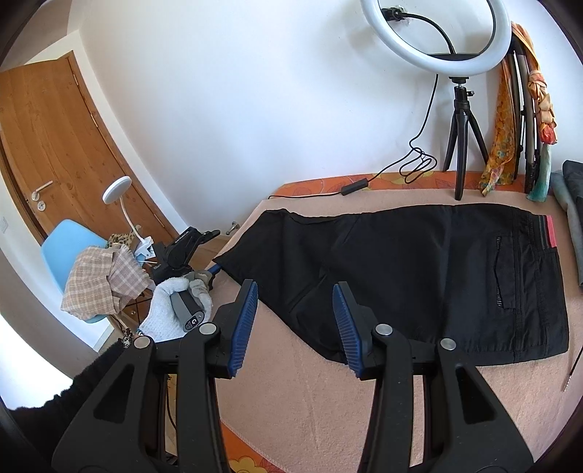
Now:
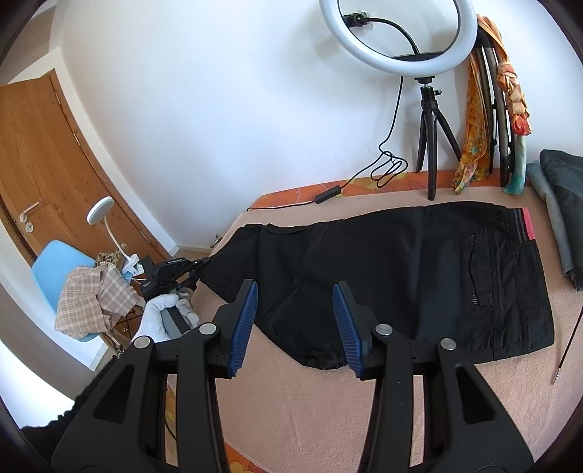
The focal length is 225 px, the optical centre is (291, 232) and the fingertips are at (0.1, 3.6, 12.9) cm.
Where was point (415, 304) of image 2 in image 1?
[443, 302]
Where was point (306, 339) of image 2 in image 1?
[331, 332]
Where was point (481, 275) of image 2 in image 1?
[505, 278]
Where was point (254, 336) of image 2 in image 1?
[274, 328]
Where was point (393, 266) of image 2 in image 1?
[422, 263]
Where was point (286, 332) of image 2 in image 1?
[310, 324]
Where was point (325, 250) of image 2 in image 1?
[353, 242]
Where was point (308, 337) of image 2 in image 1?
[333, 330]
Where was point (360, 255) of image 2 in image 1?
[389, 250]
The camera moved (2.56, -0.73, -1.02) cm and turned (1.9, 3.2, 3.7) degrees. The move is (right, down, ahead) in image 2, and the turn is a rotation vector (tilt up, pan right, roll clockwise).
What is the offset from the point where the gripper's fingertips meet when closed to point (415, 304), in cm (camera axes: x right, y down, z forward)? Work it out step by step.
Match in image 1: (443, 302)
Lens distortion: too large to triangulate
Depth by eye ≈ 23.7 cm
Right of the camera ≈ 15.2 cm
Down from the camera ≈ 8.9 cm
Offset = (right, down, depth) - fingertips = (15.2, 8.9, 23.7) - (0.1, 3.6, 12.9) = (15.1, 5.3, 10.8) cm
Between the fingers? no
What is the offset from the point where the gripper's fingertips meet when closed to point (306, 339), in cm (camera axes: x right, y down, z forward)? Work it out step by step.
Match in image 1: (331, 332)
Lens distortion: too large to triangulate
Depth by eye ≈ 26.6 cm
Right of the camera ≈ 1.8 cm
Down from the camera ≈ 13.8 cm
Offset = (right, down, depth) - fingertips = (1.8, 13.8, 26.6) - (0.1, 3.6, 12.9) = (1.7, 10.2, 13.7) cm
Between the fingers? no
